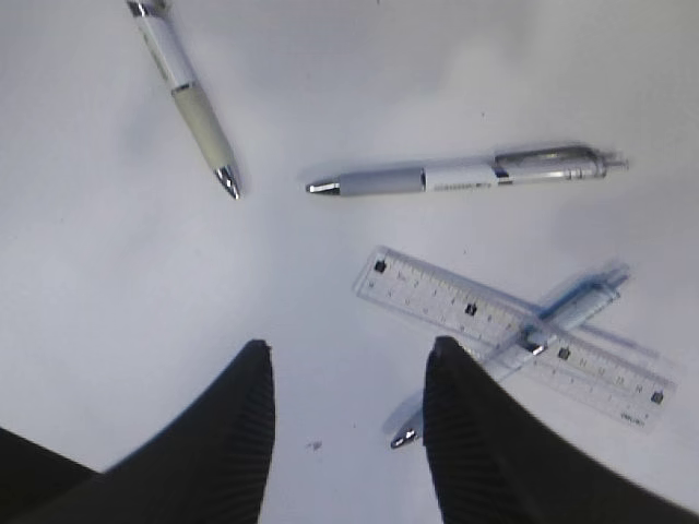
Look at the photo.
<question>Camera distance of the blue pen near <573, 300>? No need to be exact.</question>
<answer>about 27 cm</answer>
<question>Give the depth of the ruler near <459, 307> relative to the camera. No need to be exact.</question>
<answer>about 27 cm</answer>
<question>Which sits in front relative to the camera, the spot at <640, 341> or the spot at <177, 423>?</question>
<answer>the spot at <177, 423></answer>
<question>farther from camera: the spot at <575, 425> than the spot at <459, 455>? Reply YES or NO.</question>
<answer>YES</answer>
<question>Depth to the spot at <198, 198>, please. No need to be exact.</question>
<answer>about 26 cm</answer>
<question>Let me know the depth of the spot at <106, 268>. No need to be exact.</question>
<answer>about 27 cm</answer>
